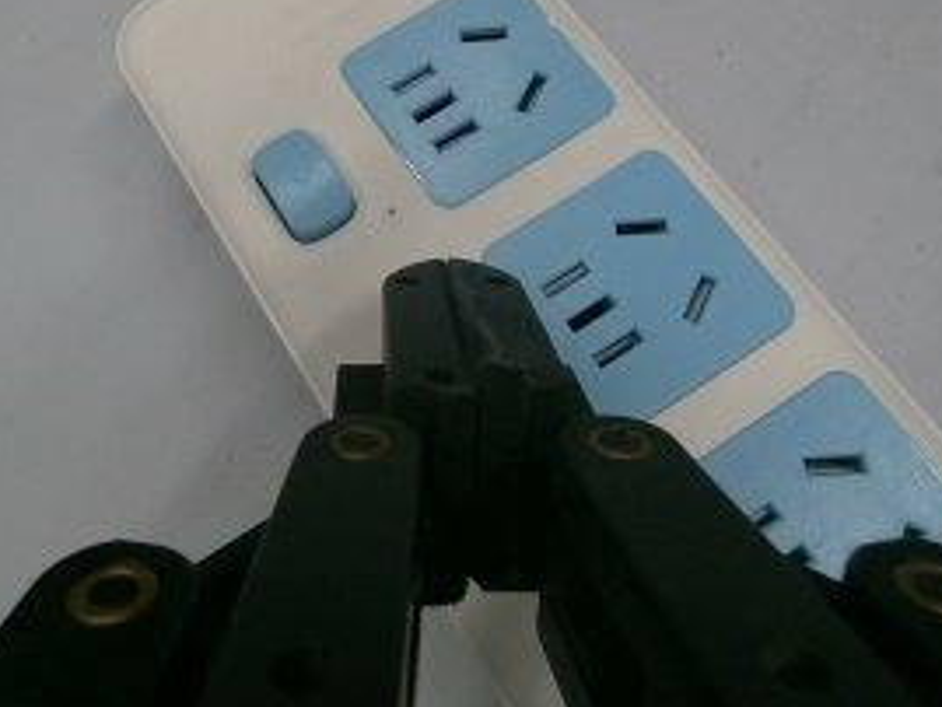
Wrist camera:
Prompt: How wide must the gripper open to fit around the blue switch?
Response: 1 cm

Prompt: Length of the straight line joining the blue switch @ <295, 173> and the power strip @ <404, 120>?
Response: 2 cm

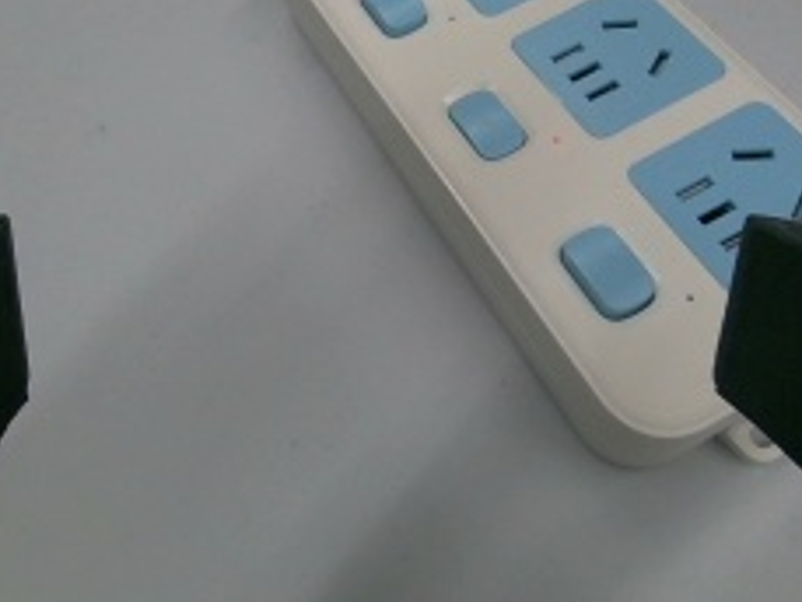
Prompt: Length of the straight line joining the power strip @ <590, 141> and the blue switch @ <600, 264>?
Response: 3 cm

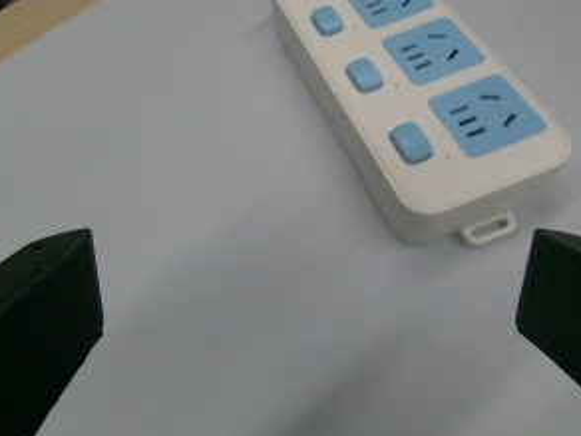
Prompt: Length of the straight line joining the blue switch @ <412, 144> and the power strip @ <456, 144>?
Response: 2 cm

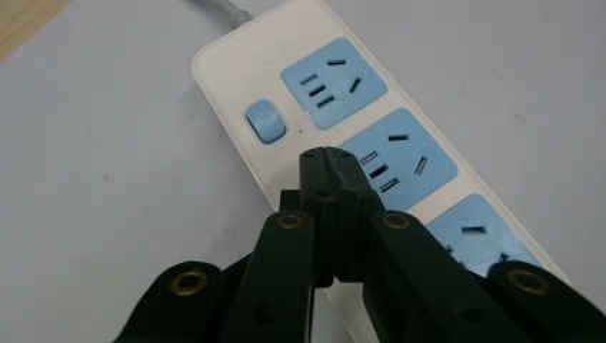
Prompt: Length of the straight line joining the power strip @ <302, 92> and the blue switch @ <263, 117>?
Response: 2 cm

